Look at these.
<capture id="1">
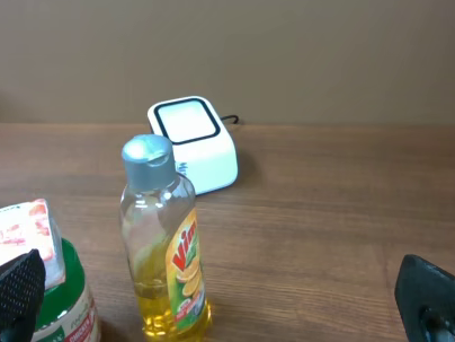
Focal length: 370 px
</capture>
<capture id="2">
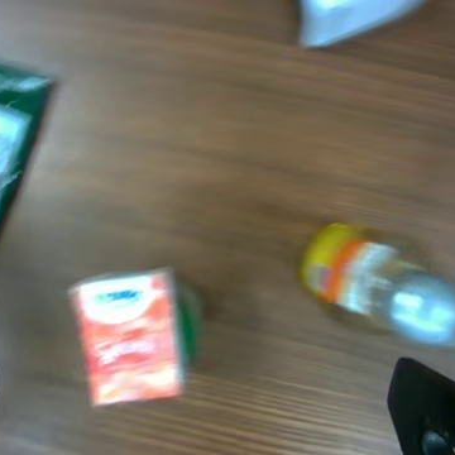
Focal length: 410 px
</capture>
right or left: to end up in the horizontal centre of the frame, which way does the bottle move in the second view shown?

Left

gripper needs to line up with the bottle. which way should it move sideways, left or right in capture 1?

Left

